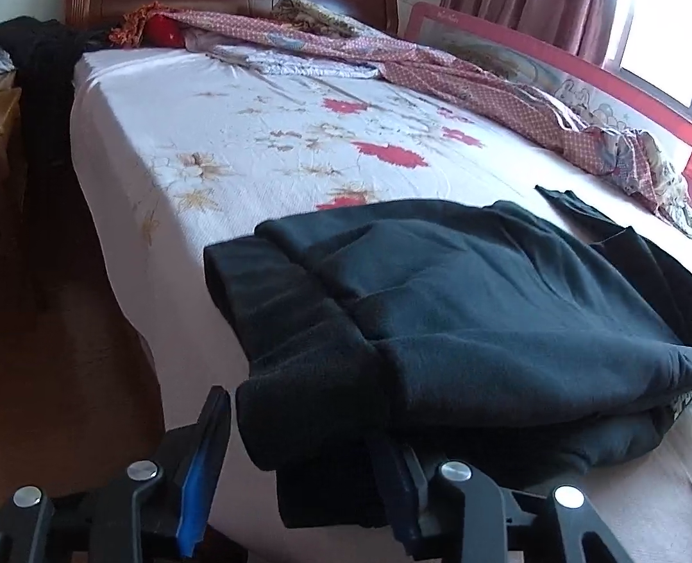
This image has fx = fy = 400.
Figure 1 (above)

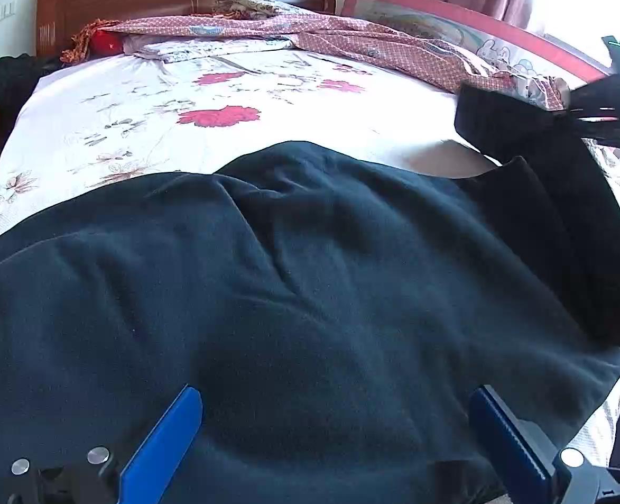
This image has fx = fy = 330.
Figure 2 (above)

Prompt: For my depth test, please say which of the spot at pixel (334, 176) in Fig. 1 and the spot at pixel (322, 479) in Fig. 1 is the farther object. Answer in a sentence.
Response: Measured from the camera, the farther of the spot at pixel (334, 176) in Fig. 1 and the spot at pixel (322, 479) in Fig. 1 is the spot at pixel (334, 176) in Fig. 1.

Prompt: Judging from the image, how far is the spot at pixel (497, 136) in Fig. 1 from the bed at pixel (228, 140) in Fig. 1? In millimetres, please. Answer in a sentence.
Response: The spot at pixel (497, 136) in Fig. 1 and the bed at pixel (228, 140) in Fig. 1 are 698 mm apart.

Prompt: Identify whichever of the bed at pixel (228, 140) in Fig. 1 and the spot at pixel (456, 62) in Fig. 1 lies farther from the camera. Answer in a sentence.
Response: As for the bed at pixel (228, 140) in Fig. 1 and the spot at pixel (456, 62) in Fig. 1, the farther away is the spot at pixel (456, 62) in Fig. 1.

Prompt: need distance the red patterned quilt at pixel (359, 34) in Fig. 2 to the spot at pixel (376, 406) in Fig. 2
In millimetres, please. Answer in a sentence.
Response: In the real scene, the red patterned quilt at pixel (359, 34) in Fig. 2 and the spot at pixel (376, 406) in Fig. 2 are separated by 1143 mm, point to point.

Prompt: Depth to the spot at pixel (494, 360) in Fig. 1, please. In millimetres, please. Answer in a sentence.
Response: The spot at pixel (494, 360) in Fig. 1 is at a depth of 109 mm.

